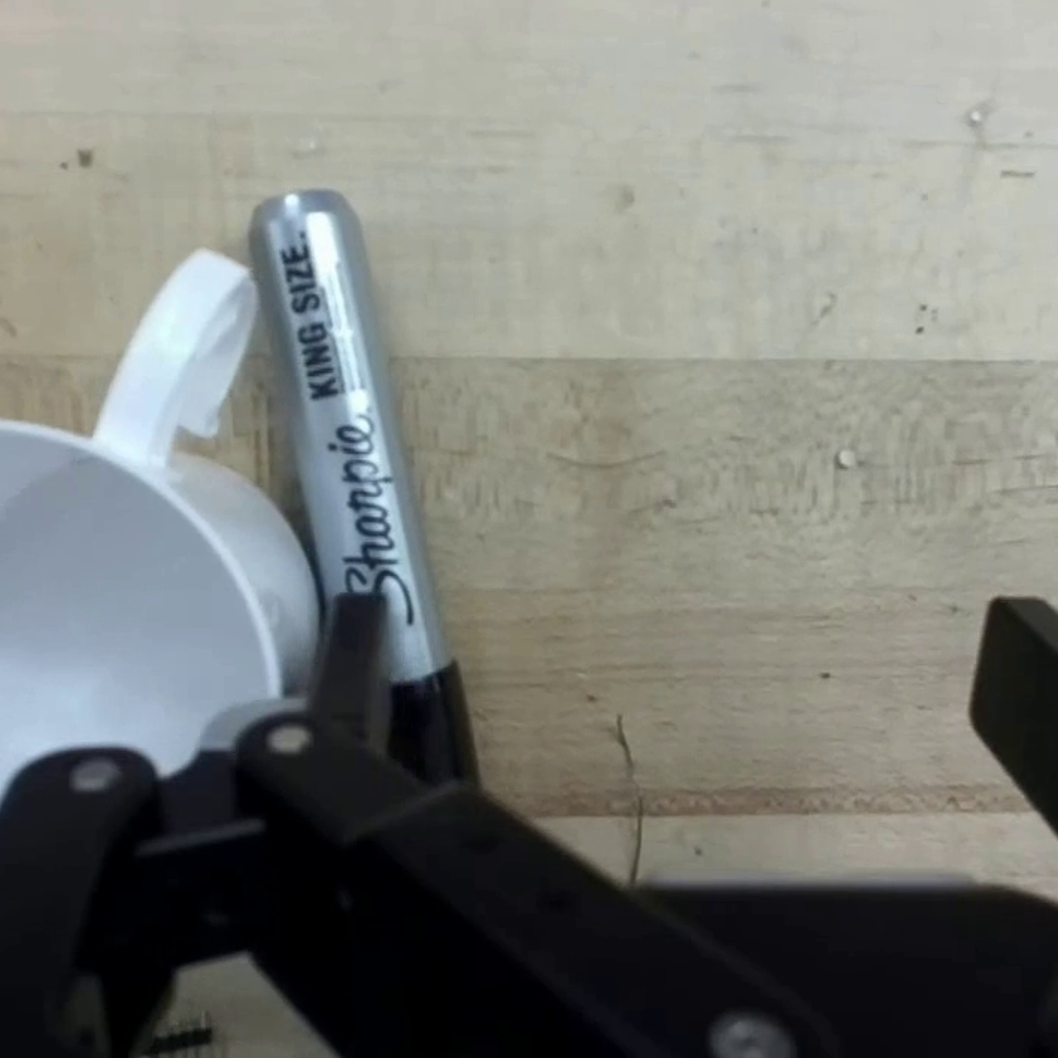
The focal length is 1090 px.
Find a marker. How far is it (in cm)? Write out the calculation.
Pixel: (366, 454)
Endpoints: (302, 505), (411, 480)
Span in pixels = √((411 − 302)² + (505 − 480)²) = 112 px
Real span ≈ 2.0 cm
Depth = focal length × real span / span in pixels = 1090 × 2.0 / 112 = 19.5 cm
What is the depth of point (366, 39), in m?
0.211
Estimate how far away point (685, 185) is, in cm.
21.5
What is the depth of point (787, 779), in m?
0.224
